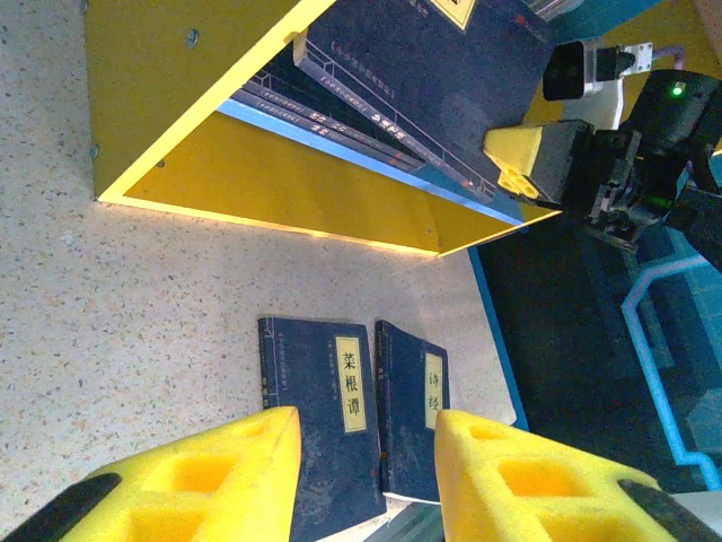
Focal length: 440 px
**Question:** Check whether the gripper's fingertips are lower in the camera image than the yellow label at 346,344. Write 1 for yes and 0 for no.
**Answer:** 1

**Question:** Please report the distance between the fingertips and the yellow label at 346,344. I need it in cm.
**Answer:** approximately 36.0 centimetres

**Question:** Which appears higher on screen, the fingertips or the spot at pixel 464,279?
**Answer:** the spot at pixel 464,279

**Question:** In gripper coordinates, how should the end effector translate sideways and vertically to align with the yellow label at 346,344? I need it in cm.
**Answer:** left: 2.1 centimetres, down: 20.0 centimetres

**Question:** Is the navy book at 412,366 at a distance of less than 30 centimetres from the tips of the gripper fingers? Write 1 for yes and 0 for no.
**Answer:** 0

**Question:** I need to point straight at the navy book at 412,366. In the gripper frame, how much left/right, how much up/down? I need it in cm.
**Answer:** right: 5.4 centimetres, down: 26.9 centimetres

